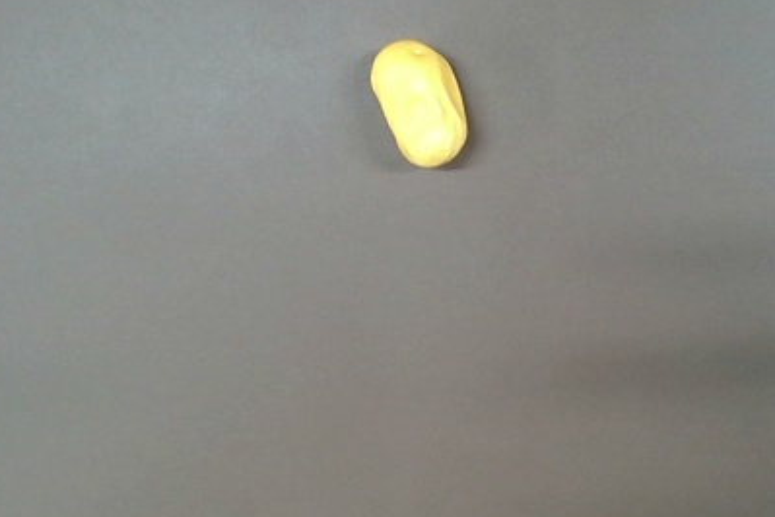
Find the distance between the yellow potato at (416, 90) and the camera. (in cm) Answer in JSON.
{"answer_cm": 51.0}

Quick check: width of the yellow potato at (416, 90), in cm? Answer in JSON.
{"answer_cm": 5.4}

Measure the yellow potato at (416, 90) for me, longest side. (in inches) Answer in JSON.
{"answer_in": 3.4}

